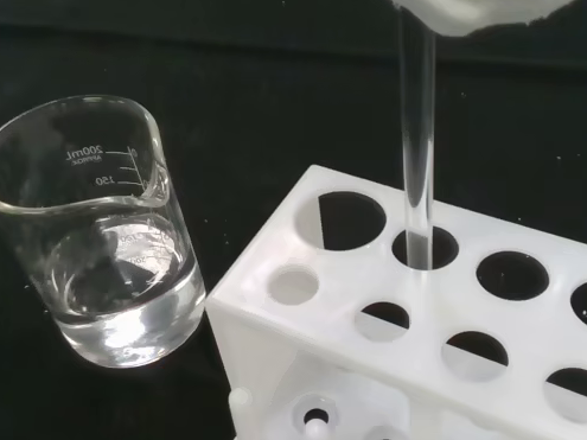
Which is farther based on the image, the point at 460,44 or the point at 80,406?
the point at 460,44

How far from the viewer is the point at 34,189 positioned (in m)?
0.299

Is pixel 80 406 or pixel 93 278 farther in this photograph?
pixel 80 406

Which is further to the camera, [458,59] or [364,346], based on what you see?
[458,59]

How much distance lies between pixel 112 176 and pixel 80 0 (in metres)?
0.291

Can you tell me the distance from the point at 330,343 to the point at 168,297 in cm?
11.4

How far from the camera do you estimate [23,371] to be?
1.061ft

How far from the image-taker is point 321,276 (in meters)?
0.225

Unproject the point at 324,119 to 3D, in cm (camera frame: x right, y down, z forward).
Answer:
(1.8, -6.0, 42.9)

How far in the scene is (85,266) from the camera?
28.1 centimetres

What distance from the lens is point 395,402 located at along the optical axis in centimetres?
28.9

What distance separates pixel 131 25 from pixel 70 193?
245 millimetres

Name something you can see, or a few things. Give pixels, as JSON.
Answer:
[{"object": "thin clear glass rod", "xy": [416, 146]}]

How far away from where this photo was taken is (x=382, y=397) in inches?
11.45

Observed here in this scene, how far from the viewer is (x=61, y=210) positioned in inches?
9.68

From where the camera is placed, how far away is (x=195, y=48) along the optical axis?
49.6cm

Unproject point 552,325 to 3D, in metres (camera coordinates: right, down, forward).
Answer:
(0.074, 0.030, 0.205)

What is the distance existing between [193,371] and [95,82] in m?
0.242
